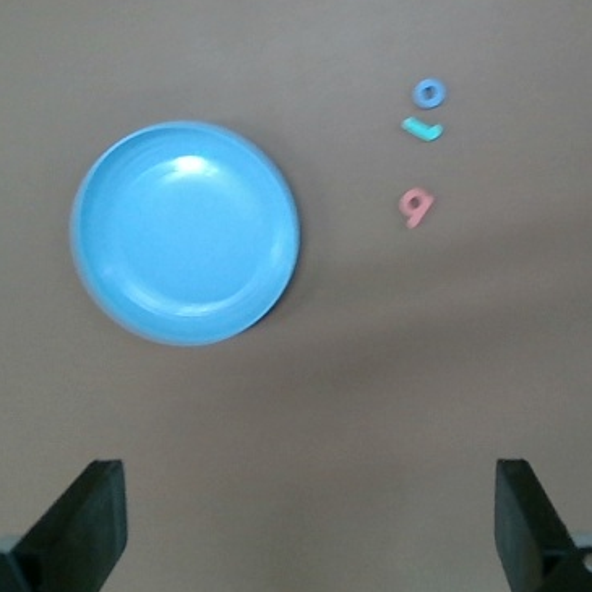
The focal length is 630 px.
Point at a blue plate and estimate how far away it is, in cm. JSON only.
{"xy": [182, 221], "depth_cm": 57.1}
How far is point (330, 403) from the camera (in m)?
0.602
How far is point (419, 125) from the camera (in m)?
0.558
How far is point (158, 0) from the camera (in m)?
0.545
